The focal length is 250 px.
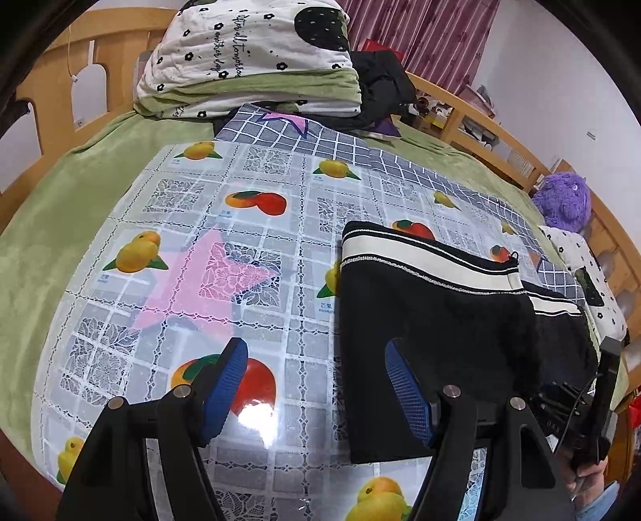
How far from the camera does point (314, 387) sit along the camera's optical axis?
188mm

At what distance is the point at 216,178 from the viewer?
325 mm

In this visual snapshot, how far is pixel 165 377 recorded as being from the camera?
15.6 centimetres

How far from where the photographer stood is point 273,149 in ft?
1.29

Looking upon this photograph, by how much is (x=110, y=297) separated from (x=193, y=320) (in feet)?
0.32

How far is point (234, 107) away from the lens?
1.527 ft

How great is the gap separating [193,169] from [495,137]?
236.9 centimetres

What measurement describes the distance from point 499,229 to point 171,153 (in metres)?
0.73

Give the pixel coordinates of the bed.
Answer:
[60, 224]

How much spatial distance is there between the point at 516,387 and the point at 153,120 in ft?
2.92

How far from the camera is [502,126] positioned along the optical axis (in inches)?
53.73

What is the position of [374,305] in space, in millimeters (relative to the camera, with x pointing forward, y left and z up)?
(216, -51, -24)

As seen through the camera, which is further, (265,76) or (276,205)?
(265,76)

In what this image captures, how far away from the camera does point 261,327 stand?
0.685 feet

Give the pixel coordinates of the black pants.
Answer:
(433,320)

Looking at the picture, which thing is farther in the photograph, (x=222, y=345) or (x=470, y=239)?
(x=470, y=239)

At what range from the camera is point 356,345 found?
19.0 centimetres

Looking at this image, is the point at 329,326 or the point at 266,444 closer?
the point at 266,444

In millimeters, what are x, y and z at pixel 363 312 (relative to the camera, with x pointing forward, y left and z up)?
(212, -41, -30)
